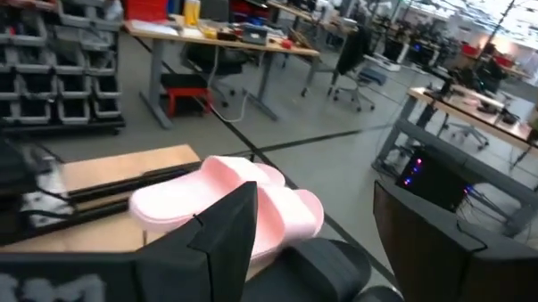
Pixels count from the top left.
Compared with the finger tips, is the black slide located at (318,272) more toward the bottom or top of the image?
The black slide located at (318,272) is nearer the bottom of the image than the finger tips.
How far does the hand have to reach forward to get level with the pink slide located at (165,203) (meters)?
Still 0.24m.
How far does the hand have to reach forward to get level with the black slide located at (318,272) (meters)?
Still 0.16m.
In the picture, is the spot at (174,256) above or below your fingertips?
In the picture, the spot at (174,256) is below the fingertips.
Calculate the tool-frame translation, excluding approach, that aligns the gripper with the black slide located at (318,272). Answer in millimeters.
It's 25mm to the right and 198mm down.
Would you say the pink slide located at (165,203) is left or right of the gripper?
left
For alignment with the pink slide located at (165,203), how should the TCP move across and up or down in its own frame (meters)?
The gripper should go 0.17m to the left and 0.16m down.
